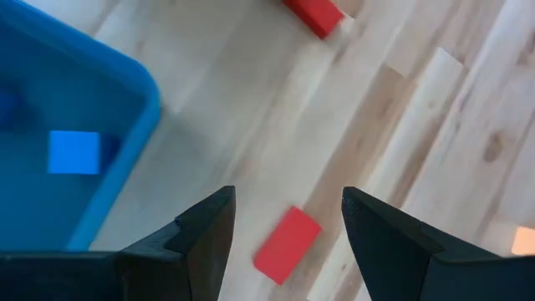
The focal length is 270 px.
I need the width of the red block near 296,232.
32 mm
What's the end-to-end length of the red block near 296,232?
58 mm
